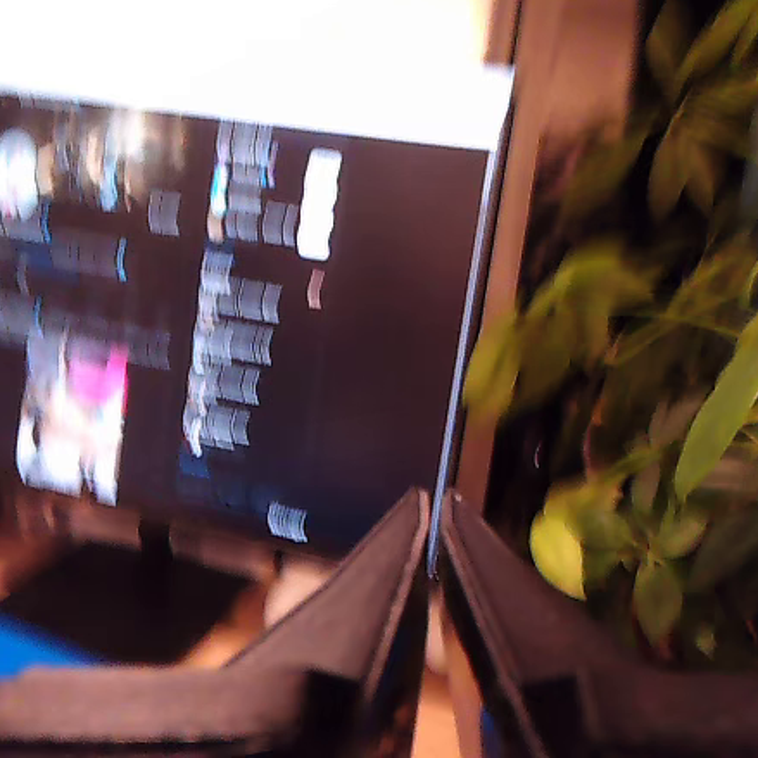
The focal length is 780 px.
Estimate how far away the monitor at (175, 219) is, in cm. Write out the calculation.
Actual size: about 32.8 cm
Edge pixels: (159, 519), (185, 53)
Size in the image = sqrt((185 - 159)^2 + (519 - 53)^2) = 467 px
Distance = focal length * actual size / size in the image = 780 * 32.8 / 467 = 54.8 cm
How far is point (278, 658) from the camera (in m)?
0.08
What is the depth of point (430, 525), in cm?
11.6
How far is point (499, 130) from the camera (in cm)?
48.7
